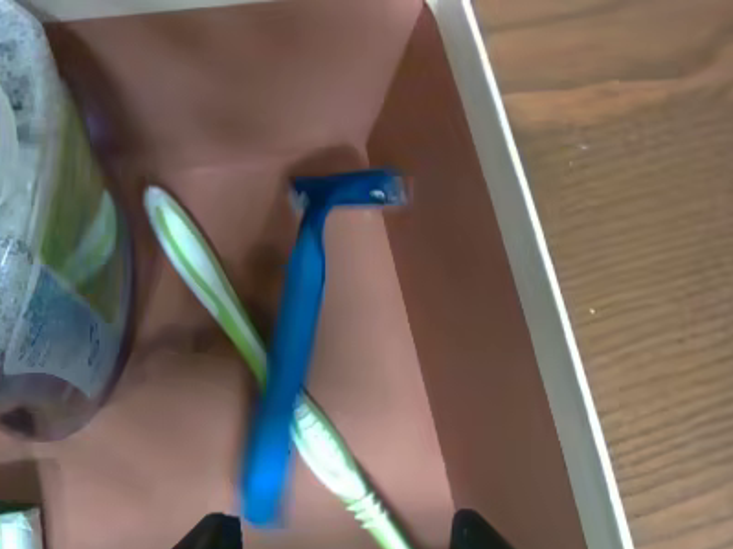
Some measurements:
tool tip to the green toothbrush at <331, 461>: 97 mm
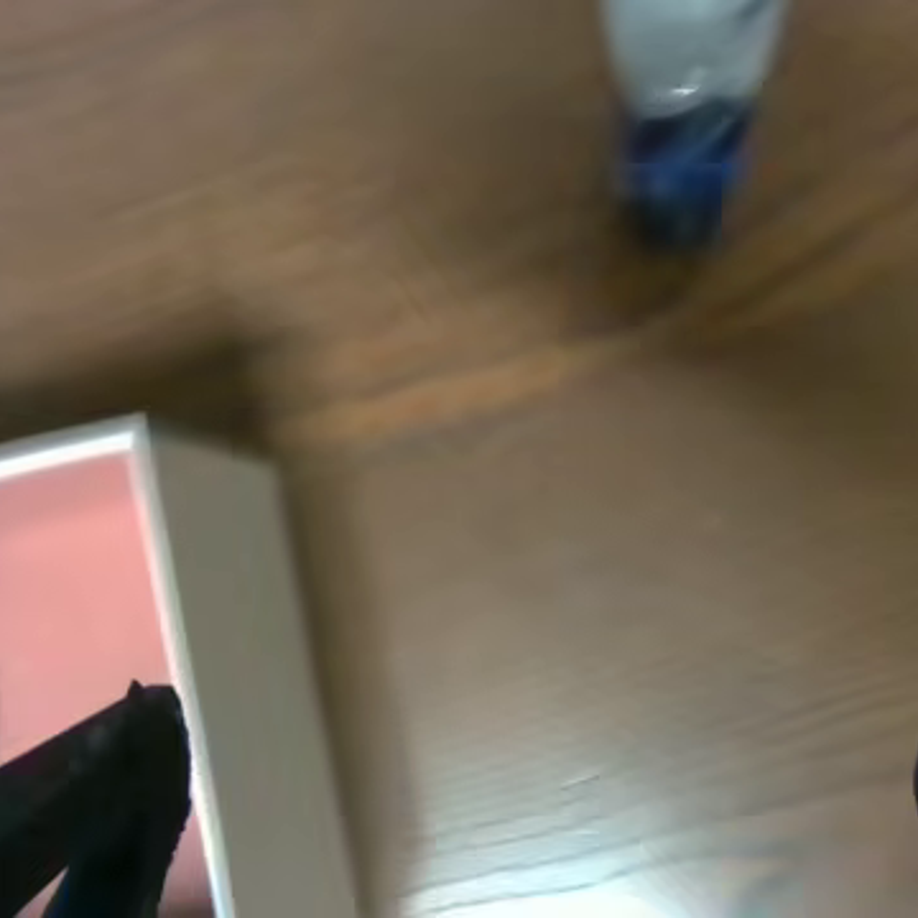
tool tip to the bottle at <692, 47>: 179 mm
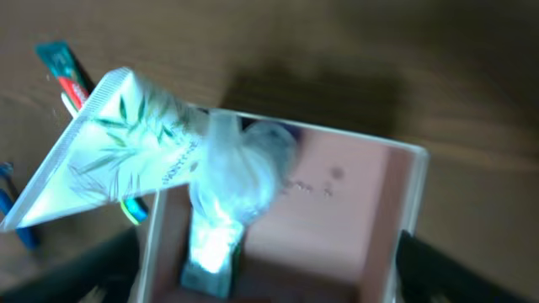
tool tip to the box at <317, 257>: 215 mm
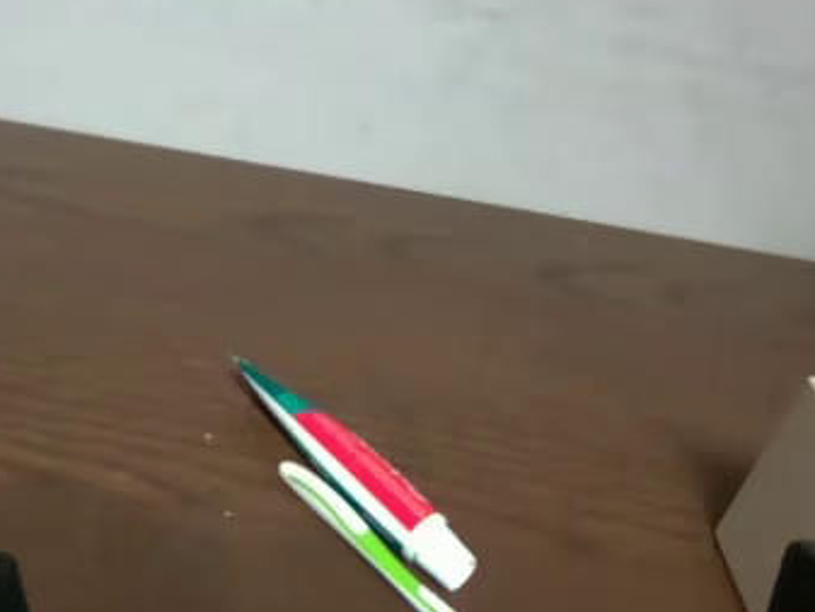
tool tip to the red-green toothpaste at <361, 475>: 229 mm
